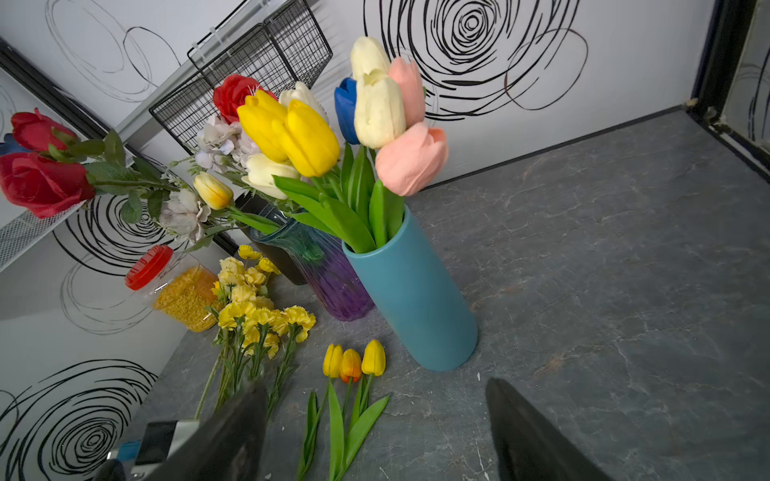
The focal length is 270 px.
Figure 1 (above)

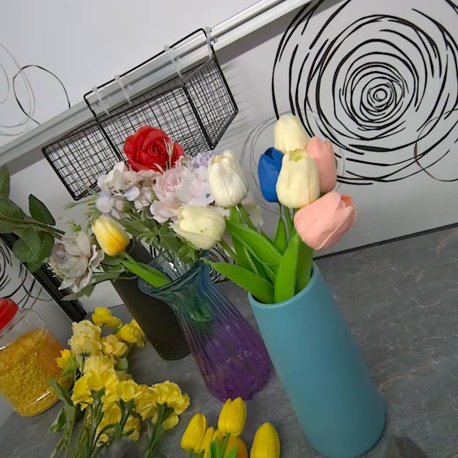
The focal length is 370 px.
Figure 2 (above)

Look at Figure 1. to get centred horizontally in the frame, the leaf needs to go right.
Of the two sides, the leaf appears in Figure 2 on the left.
